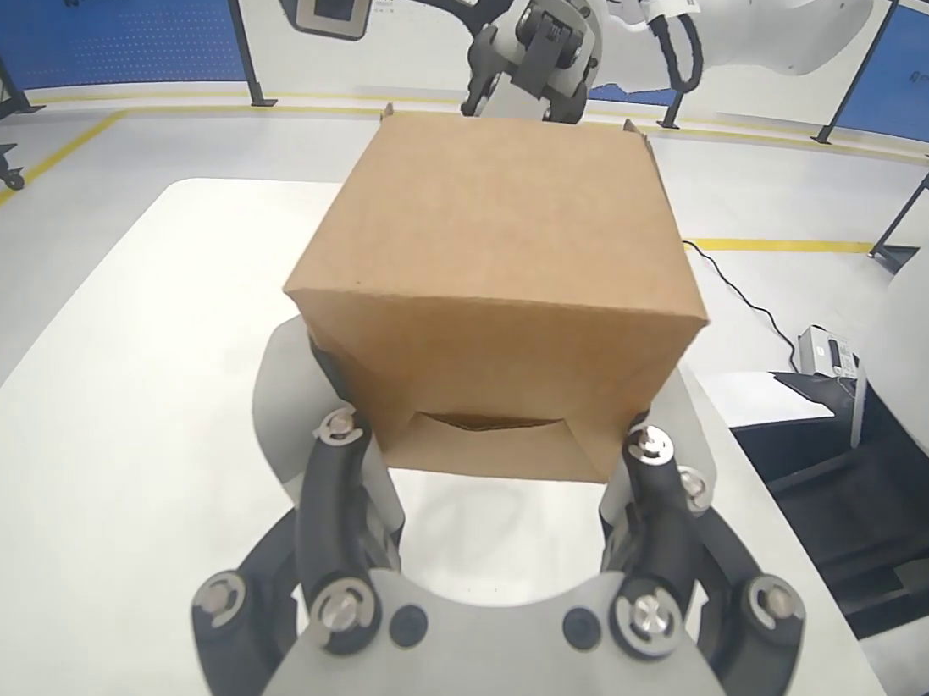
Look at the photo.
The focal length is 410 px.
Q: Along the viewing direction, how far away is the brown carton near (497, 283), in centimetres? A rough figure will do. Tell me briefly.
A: Estimated at 8 cm.
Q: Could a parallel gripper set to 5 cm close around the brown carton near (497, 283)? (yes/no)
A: no
